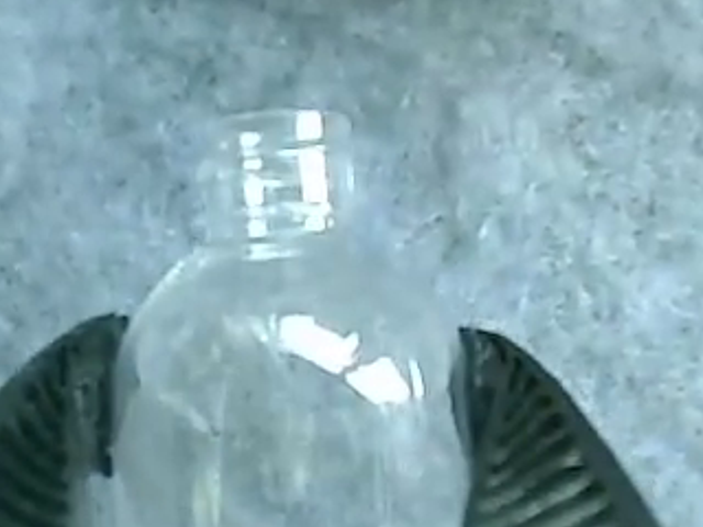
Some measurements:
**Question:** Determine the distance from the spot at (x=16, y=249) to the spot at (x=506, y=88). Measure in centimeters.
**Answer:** 7.9

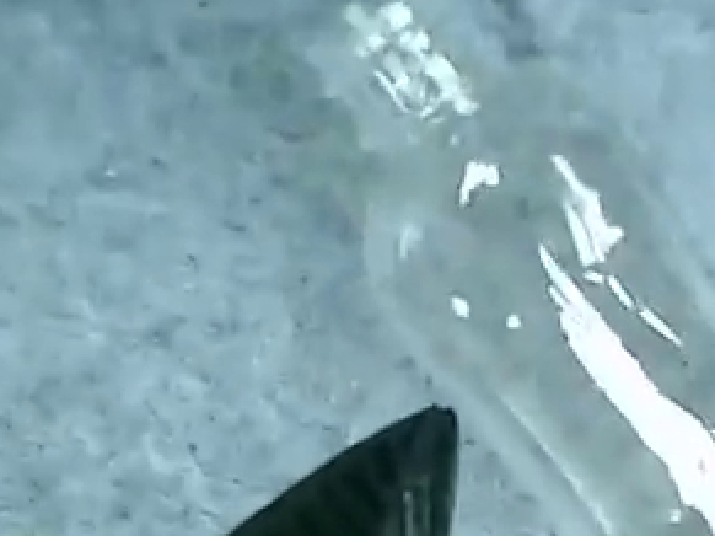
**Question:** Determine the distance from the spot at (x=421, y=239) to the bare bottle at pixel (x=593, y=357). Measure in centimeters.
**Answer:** 3.2

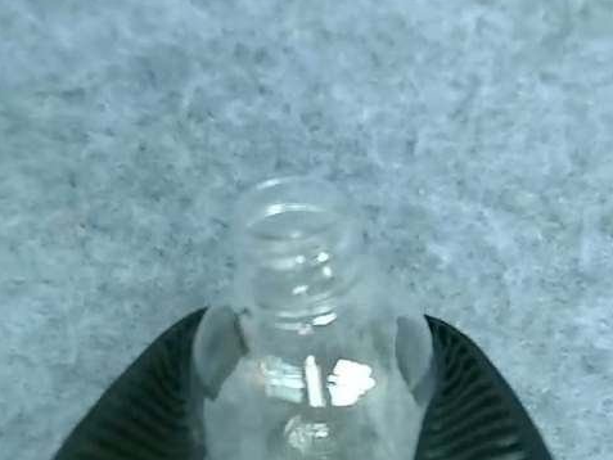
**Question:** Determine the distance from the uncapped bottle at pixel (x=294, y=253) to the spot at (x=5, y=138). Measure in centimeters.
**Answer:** 6.3

